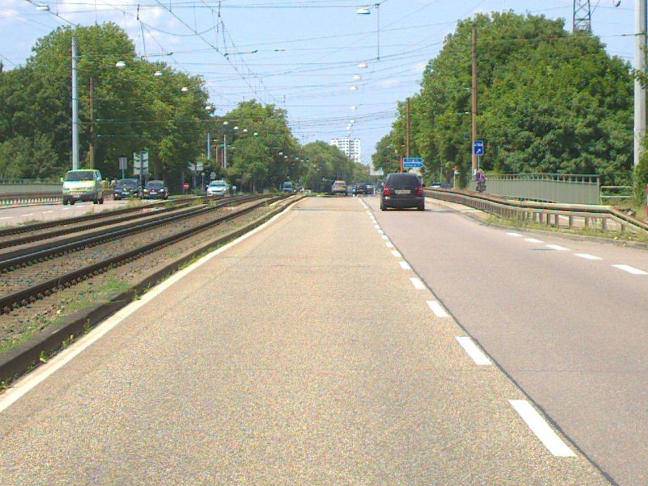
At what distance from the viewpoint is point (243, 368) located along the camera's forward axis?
1772cm

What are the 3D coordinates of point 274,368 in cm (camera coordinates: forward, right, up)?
(1771, -39, -97)

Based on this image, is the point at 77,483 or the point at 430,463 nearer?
the point at 77,483

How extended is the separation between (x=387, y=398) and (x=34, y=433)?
119 inches

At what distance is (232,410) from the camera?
14.6 metres

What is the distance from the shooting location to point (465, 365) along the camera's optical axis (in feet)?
59.1

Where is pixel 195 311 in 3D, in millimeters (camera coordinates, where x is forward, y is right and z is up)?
(24641, -1391, -741)

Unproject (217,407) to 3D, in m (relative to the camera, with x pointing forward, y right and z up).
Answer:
(14.75, -0.69, -1.06)

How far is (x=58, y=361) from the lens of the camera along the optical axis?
1789cm

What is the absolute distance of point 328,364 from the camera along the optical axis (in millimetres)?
18246

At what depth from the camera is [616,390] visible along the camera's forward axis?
16132 millimetres

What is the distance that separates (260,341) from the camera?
20.5 meters

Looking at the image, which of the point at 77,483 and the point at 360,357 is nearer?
the point at 77,483

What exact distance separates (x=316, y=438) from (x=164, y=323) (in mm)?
9675

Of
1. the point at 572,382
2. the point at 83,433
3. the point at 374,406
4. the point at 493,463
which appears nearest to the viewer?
the point at 493,463

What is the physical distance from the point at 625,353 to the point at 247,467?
26.9 ft

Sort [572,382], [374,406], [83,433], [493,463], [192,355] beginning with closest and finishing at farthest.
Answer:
[493,463] < [83,433] < [374,406] < [572,382] < [192,355]

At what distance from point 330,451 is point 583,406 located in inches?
115

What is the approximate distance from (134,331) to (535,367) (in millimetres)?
5065

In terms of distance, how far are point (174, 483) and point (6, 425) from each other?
2765 mm

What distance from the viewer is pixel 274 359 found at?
60.4 ft

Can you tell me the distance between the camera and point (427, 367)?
17870 mm

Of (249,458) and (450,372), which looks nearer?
(249,458)
